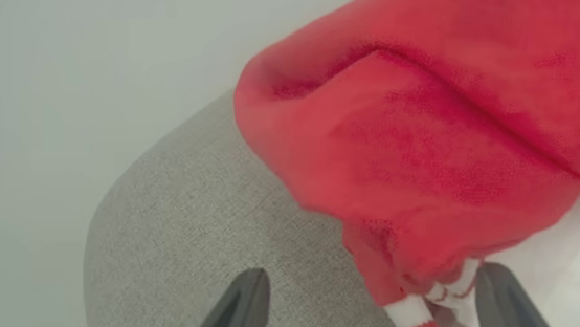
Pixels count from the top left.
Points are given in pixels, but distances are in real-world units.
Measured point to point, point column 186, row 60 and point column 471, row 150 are four hundred twenty-seven millimetres apart.
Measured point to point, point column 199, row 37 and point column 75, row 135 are one hundred forty-seven millimetres apart.
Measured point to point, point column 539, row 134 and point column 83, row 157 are four hundred seventy-four millimetres apart.
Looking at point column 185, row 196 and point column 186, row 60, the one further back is point column 186, row 60.
